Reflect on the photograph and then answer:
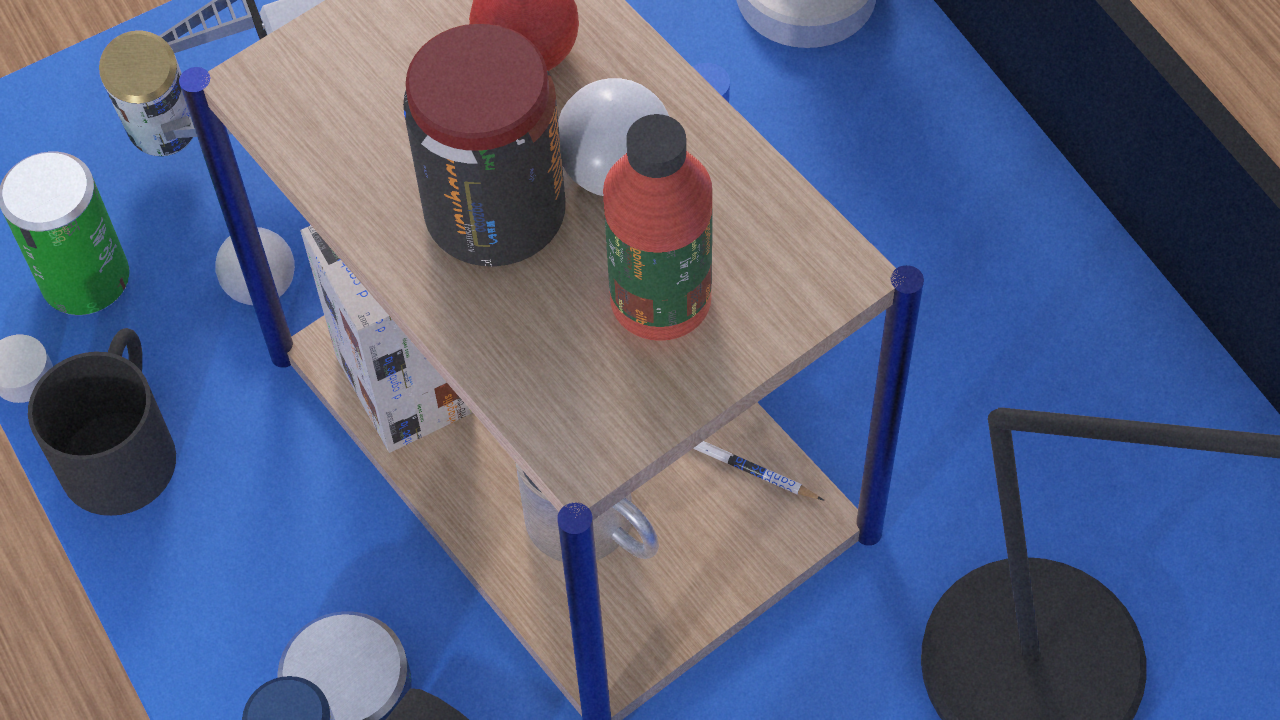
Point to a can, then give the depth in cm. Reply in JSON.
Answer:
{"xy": [350, 664], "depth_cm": 147.7}

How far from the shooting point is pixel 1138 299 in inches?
64.59

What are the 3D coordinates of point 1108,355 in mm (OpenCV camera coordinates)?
(336, -3, 1618)

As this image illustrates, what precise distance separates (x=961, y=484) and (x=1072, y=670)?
0.159 m

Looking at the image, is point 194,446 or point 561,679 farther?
point 194,446

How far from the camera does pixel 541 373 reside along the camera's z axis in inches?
48.79

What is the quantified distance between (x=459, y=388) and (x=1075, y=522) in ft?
1.691

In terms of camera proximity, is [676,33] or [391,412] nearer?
[391,412]

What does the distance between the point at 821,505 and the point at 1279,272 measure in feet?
1.123

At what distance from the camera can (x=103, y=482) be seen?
5.016ft

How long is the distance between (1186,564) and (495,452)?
479 mm

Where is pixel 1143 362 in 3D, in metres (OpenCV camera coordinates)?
(0.360, 0.002, 1.615)

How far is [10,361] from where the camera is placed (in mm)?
1611

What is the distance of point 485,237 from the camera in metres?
1.241

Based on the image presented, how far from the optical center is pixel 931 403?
1.602 metres

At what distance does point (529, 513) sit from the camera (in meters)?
1.494

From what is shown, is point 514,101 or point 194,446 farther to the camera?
point 194,446

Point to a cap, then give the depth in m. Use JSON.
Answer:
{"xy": [21, 366], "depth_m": 1.608}

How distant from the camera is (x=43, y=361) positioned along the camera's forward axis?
5.282 feet
